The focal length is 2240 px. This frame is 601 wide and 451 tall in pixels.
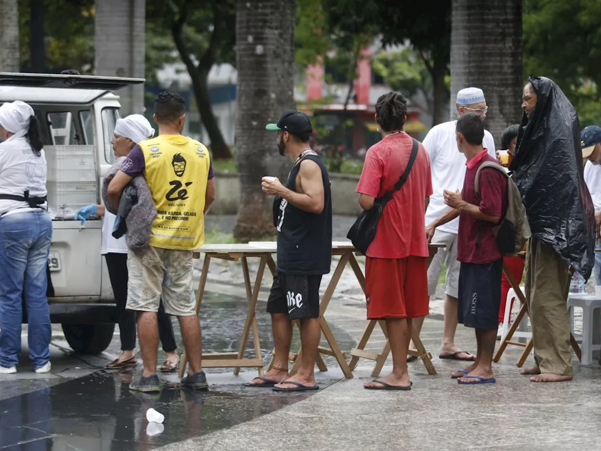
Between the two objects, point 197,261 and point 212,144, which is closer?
point 197,261

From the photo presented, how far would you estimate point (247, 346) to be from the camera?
18421 mm

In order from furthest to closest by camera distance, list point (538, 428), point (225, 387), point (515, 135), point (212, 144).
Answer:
point (212, 144) → point (515, 135) → point (225, 387) → point (538, 428)

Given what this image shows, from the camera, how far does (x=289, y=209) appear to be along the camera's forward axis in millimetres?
14344

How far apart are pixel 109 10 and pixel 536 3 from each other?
1240 cm

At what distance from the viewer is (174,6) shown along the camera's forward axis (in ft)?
185

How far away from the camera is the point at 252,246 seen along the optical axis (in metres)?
15.3

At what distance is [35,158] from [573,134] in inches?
148

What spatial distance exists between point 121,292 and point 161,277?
4.64ft

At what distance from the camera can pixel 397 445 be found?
460 inches

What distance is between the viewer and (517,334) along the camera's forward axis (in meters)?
17.6

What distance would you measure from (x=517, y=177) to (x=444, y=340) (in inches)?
86.3

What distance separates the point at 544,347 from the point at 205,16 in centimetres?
4851

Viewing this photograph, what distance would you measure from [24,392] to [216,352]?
3537mm

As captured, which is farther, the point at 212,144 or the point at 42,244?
the point at 212,144

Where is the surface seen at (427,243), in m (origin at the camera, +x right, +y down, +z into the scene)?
(0.85, 0.12, 14.96)

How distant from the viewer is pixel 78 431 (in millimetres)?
12364

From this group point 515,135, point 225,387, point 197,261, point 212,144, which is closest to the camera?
point 225,387

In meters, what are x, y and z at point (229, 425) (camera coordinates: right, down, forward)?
(-0.40, 1.13, 12.62)

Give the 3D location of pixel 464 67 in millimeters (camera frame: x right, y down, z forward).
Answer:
(1852, -1781, 25286)

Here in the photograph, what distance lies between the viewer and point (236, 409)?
1355 centimetres

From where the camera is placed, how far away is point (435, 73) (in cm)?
4844
